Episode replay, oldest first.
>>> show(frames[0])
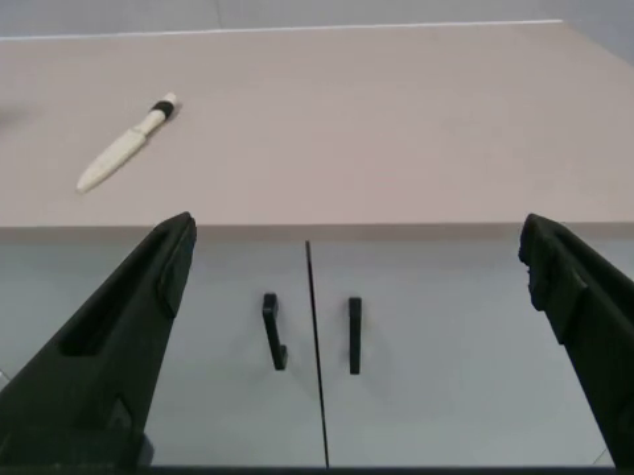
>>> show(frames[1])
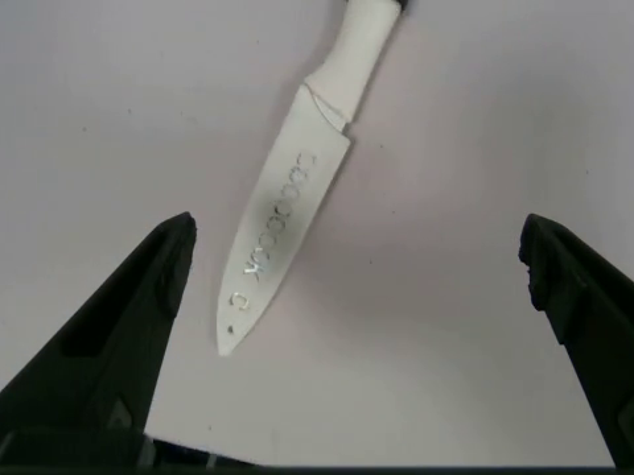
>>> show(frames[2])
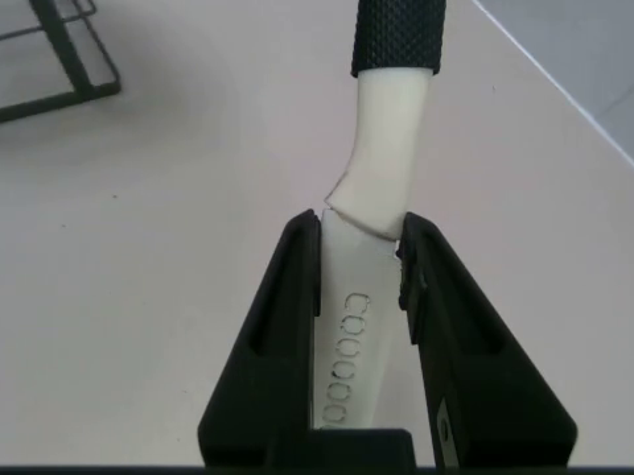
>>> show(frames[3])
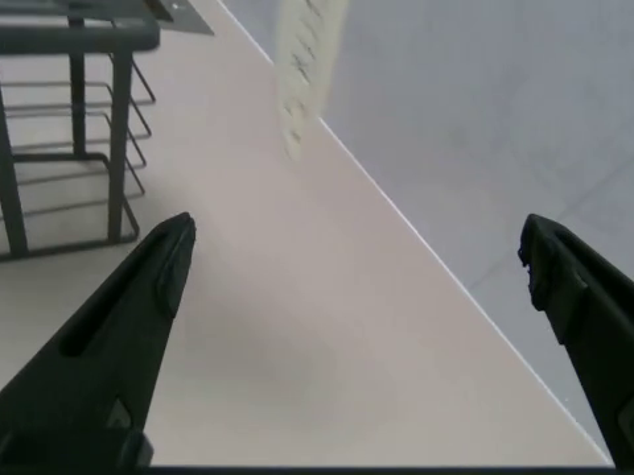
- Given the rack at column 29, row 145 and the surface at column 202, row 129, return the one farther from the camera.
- The surface at column 202, row 129.
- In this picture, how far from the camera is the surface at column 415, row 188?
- Around 650 mm.
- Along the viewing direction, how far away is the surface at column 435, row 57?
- Around 579 mm.
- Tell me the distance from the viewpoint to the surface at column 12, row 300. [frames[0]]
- Around 413 mm.
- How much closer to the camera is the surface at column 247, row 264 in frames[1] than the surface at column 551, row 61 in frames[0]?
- 404 mm.
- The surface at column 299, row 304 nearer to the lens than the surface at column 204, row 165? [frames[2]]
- Yep.
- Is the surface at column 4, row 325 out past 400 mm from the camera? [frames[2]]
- Nope.
